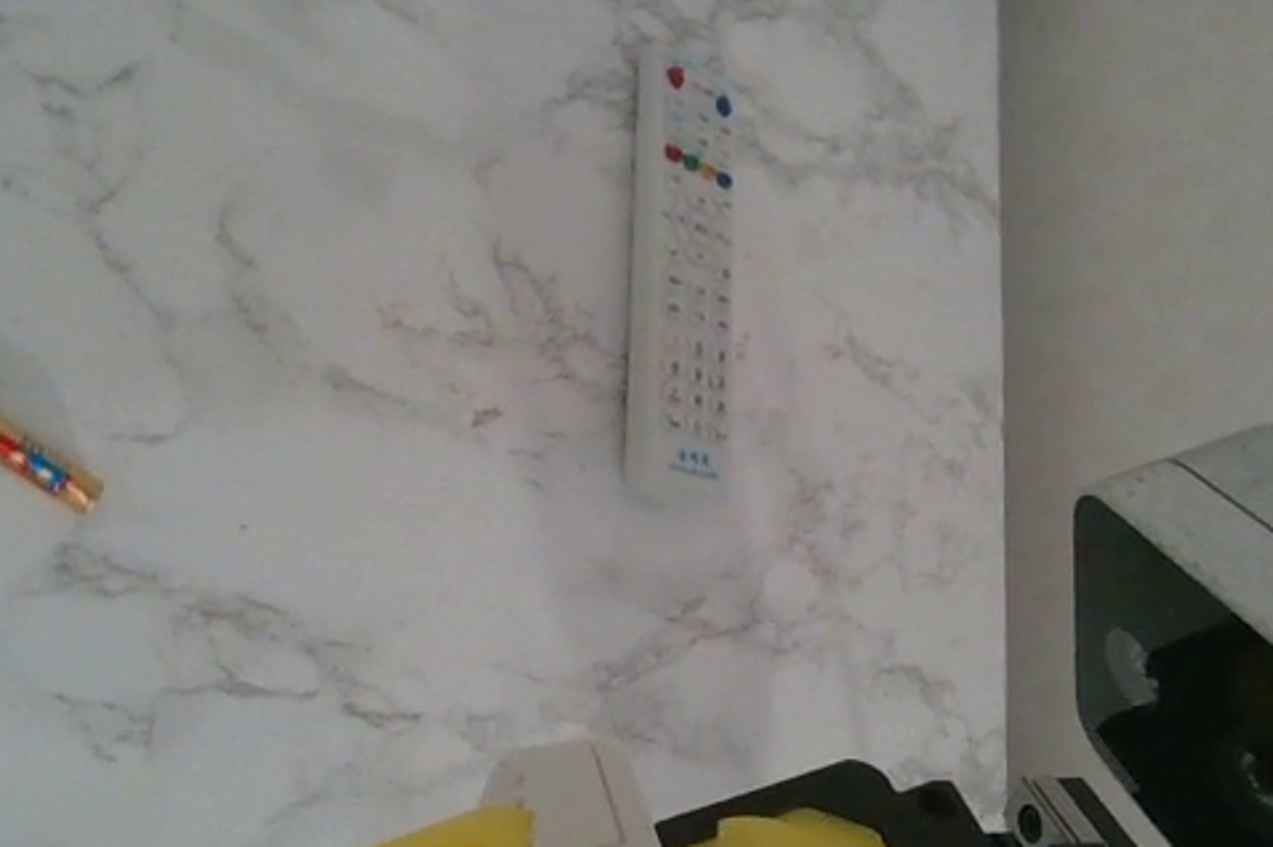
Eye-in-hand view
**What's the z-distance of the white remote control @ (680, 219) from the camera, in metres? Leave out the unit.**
0.416

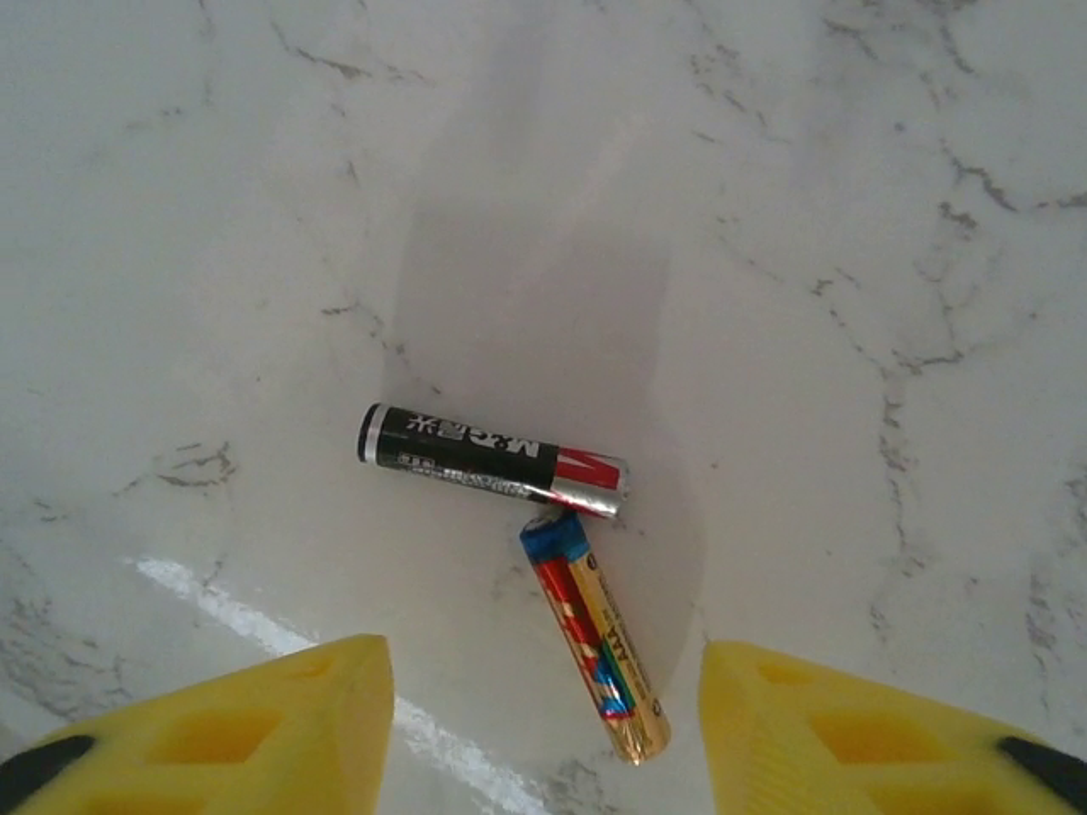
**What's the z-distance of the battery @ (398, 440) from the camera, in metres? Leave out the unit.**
0.104

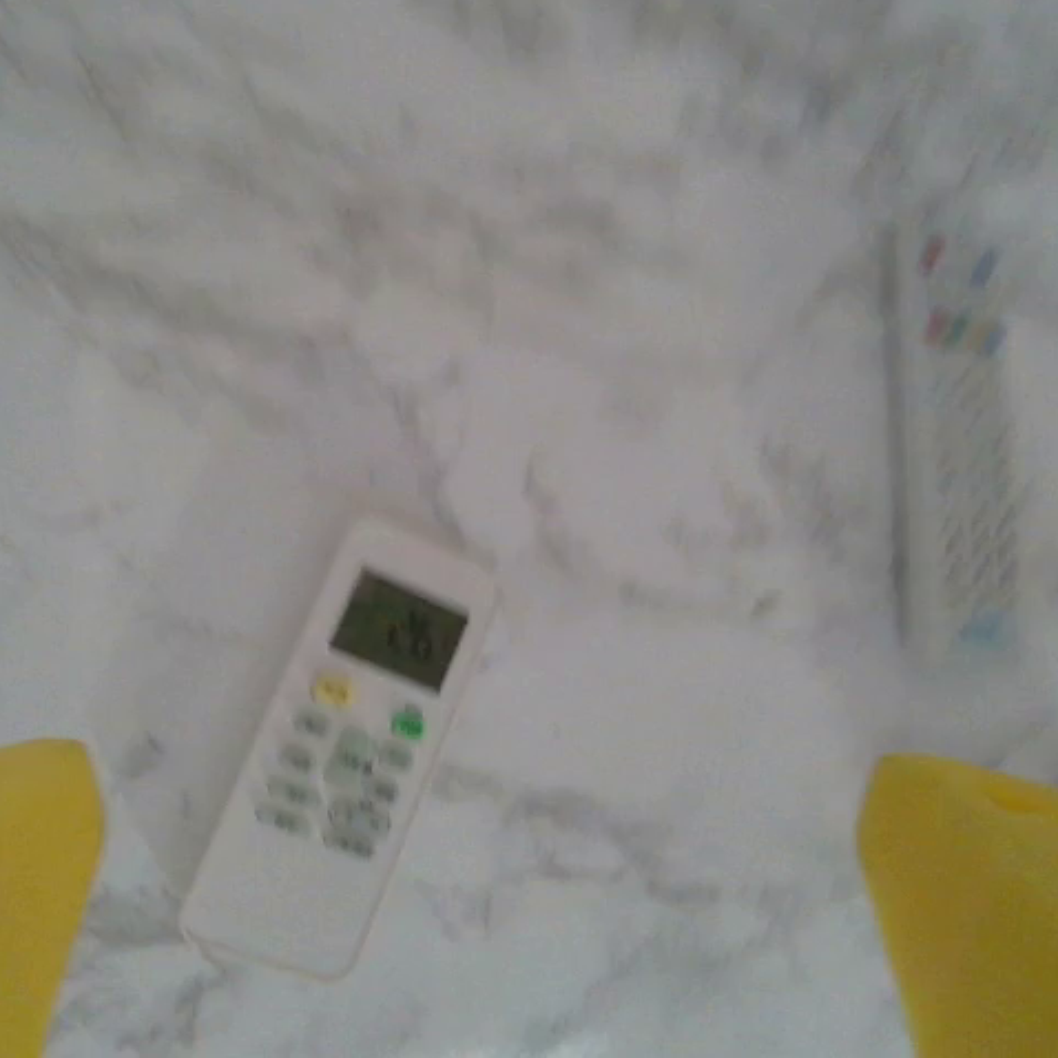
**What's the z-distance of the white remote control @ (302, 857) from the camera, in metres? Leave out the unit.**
0.260

